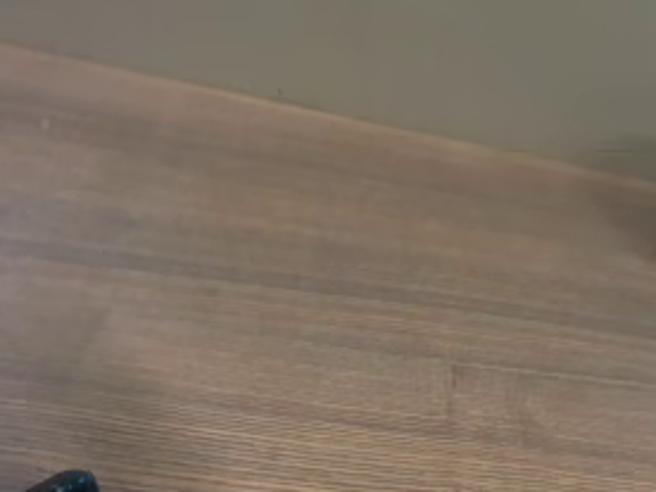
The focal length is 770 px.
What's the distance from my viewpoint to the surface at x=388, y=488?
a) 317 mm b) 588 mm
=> a
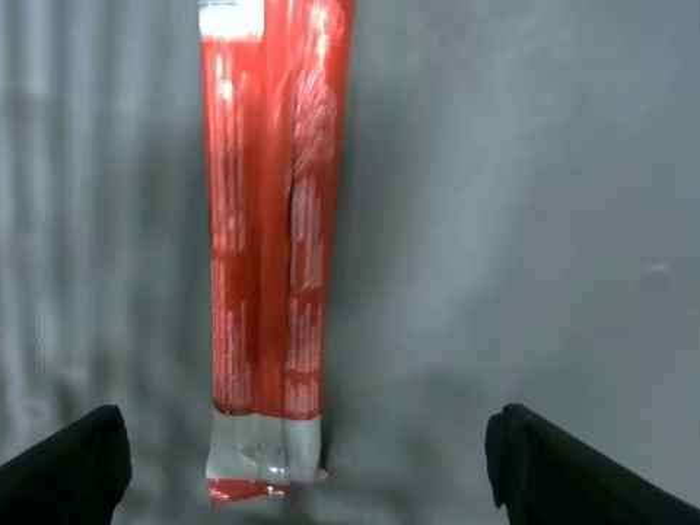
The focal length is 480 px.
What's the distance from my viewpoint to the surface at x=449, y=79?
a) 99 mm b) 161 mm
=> a
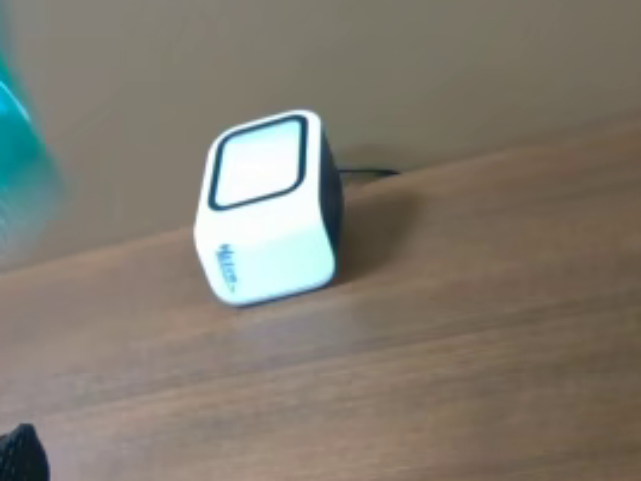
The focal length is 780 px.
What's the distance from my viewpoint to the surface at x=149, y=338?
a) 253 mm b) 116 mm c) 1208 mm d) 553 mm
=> d
